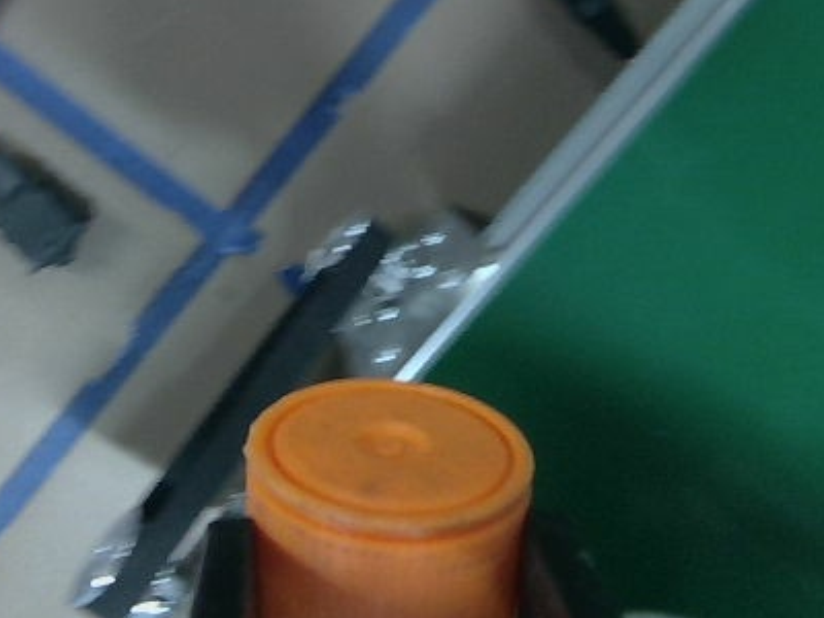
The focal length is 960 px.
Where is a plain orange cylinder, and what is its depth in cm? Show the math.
Pixel: (390, 489)
Endpoints: (256, 550), (520, 550)
Size in pixels = 520 − 256 = 264 px
Physical size ≈ 3.9 cm
Depth = focal length × physical size ÷ size in pixels = 960 × 3.9 ÷ 264 = 14.2 cm
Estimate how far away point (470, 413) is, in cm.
15.9
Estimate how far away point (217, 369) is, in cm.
30.2
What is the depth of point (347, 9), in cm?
28.0
